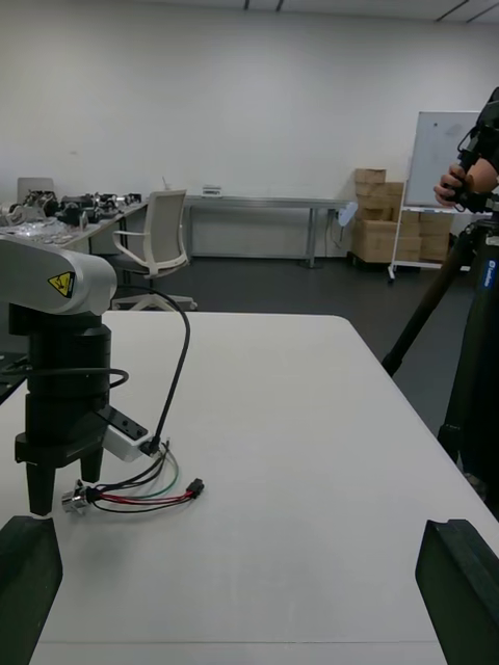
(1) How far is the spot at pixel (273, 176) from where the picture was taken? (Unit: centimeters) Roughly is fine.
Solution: roughly 480cm
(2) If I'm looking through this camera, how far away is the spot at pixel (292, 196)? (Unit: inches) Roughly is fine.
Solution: roughly 193in
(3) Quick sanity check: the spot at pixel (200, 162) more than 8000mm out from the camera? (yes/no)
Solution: no
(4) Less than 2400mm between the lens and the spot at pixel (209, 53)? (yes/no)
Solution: no
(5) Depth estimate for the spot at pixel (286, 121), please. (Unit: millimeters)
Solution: roughly 4626mm
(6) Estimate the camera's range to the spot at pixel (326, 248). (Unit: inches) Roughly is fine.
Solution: roughly 207in
